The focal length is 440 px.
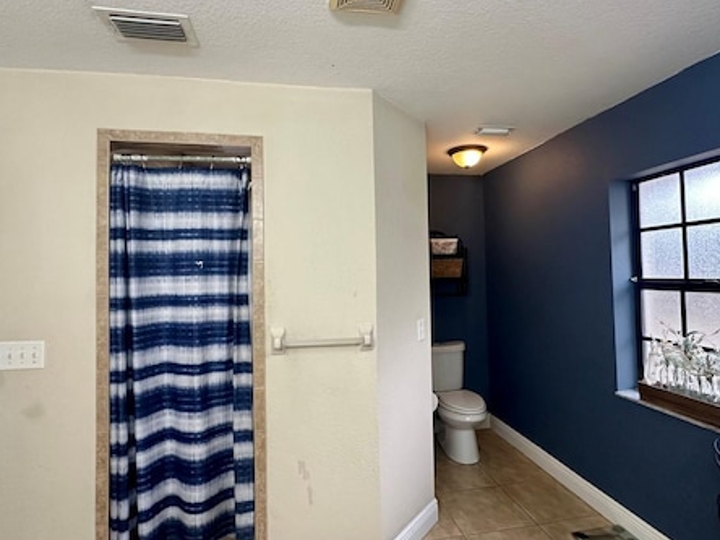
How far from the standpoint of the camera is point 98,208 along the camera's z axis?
186 cm

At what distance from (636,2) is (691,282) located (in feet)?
4.54

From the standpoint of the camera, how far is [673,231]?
224cm

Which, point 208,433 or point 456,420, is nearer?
point 208,433

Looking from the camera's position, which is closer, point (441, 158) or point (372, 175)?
point (372, 175)

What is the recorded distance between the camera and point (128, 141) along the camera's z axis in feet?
6.24

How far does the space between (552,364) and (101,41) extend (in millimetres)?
3042

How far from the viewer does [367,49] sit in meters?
1.68

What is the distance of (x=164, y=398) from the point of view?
2.09 metres

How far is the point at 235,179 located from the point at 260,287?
547 mm

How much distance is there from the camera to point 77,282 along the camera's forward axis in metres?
1.85

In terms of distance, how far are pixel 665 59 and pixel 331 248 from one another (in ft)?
5.34

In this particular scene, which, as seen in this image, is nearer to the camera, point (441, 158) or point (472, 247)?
point (441, 158)

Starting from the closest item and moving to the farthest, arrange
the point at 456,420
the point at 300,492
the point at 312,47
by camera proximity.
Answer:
1. the point at 312,47
2. the point at 300,492
3. the point at 456,420

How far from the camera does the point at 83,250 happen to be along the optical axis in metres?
1.86

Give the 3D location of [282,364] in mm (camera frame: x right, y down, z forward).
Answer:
(-339, 414, 1984)

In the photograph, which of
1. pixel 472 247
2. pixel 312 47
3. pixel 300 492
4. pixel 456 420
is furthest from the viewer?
pixel 472 247

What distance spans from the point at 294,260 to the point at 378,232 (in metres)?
0.42

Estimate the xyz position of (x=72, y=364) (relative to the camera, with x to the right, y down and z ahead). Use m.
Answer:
(-1.18, 0.38, 1.85)

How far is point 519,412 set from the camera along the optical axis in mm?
3471

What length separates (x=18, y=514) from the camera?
1.82 meters

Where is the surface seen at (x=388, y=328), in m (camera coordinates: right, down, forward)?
(0.14, 0.29, 2.19)

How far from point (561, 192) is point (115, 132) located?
2.54 meters
